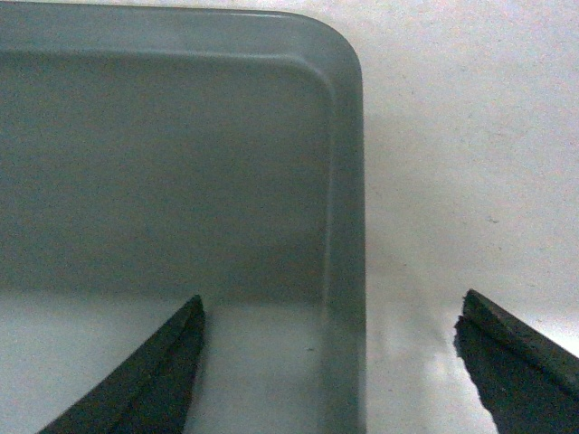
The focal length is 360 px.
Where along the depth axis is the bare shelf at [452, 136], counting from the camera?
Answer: approximately 13.8 cm
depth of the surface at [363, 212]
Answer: approximately 10.4 cm
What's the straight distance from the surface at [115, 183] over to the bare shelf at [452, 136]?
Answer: approximately 12.5 cm
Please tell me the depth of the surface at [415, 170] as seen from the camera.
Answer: approximately 13.1 cm
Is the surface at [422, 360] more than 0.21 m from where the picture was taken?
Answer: nope
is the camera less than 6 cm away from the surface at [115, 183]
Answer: nope
